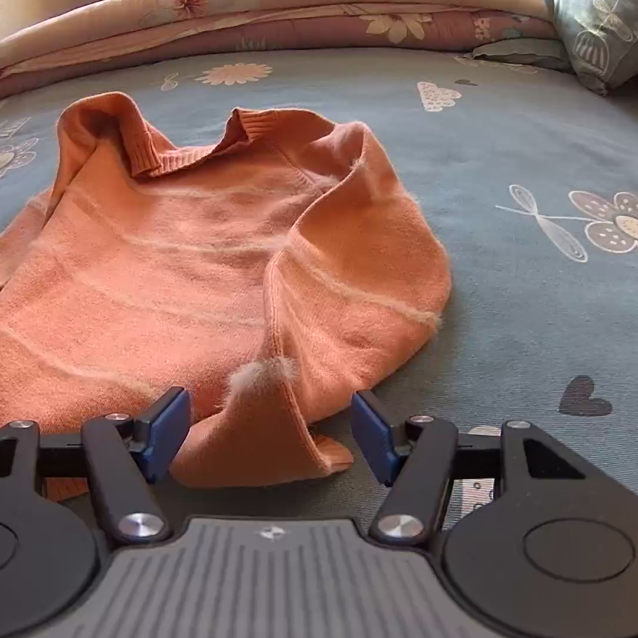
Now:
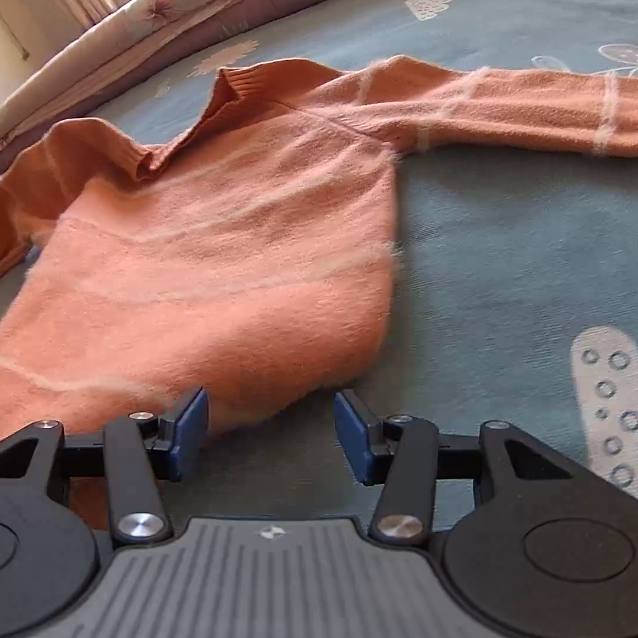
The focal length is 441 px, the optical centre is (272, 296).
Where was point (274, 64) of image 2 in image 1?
[284, 112]
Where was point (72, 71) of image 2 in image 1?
[87, 31]
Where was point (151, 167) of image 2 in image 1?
[156, 172]
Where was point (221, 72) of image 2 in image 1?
[236, 110]
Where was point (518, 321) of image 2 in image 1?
[433, 406]
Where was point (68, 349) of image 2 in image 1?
[71, 334]
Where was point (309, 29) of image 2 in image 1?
[322, 76]
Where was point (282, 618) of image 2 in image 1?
on the gripper
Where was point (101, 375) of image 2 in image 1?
[110, 369]
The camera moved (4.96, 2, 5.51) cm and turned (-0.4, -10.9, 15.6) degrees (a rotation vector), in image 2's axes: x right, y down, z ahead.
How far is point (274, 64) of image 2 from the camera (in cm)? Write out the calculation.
Same point in image 1: (284, 112)
Lens distortion: too large to triangulate
Depth ≈ 41.4 cm
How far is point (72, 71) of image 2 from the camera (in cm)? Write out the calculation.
Same point in image 1: (87, 31)
Lens distortion: too large to triangulate
Depth ≈ 95.7 cm
